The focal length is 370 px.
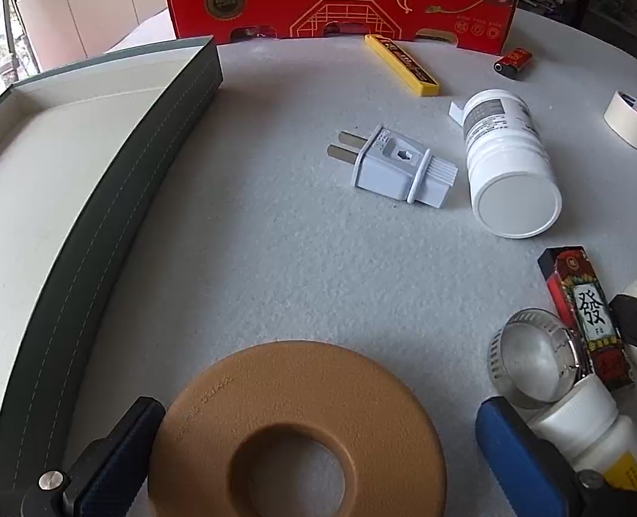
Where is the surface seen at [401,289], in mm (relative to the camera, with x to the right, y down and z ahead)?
(31, 11, 133)

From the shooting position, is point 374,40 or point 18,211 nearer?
point 18,211

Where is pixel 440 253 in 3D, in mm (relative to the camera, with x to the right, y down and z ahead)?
(49, -3, 143)

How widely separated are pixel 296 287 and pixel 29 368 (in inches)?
3.86

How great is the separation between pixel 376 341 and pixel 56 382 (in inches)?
4.43

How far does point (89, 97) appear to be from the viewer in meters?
0.228

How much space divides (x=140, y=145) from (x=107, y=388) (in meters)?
0.100

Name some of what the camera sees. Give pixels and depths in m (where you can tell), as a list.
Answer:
- small white bottle (599,451): 0.068 m
- dark-walled tray (103,224): 0.122 m
- white plug (398,168): 0.145 m
- red mahjong-print box (590,317): 0.114 m
- tan ring-shaped disc (297,481)
- hose clamp (539,359): 0.116 m

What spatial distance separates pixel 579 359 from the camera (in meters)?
0.103

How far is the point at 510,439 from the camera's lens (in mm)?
79

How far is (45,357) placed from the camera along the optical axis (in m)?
0.091

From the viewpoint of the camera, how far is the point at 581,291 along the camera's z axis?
0.396ft

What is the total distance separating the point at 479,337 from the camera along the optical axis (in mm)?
122

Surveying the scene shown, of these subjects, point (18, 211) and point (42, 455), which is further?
point (18, 211)

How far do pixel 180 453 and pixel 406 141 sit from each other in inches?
5.88

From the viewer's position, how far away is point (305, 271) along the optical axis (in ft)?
0.452

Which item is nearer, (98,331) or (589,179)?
(98,331)

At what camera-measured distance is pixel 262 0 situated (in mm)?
239
